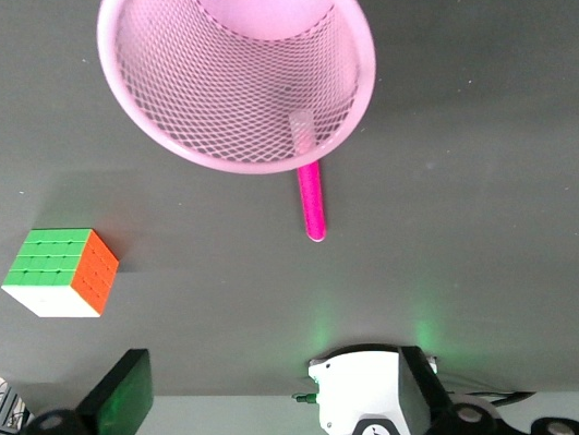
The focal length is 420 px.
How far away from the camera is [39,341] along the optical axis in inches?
24.48

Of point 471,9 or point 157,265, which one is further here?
point 157,265

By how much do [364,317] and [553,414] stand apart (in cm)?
47.5

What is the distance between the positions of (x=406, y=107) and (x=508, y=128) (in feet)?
0.233

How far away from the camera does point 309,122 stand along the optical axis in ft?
0.578

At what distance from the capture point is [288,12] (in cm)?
21.3

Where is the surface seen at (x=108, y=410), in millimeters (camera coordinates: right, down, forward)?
(-51, 54, 120)

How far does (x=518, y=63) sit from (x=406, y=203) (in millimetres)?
132

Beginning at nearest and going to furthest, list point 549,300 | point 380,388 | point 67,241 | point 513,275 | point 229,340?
1. point 67,241
2. point 513,275
3. point 549,300
4. point 380,388
5. point 229,340

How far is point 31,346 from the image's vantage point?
0.640m

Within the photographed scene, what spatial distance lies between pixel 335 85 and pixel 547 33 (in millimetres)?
135

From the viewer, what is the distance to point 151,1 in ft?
0.528

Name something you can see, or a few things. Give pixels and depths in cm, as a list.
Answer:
- marker (310, 205): 32.7 cm
- pink cup (149, 130): 15.9 cm

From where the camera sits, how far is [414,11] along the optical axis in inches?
8.42

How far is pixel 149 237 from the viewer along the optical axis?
0.393 metres

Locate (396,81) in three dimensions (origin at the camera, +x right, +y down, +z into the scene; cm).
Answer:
(6.3, -8.1, 24.8)

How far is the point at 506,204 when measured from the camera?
1.079ft

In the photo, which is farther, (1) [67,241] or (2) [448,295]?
(2) [448,295]
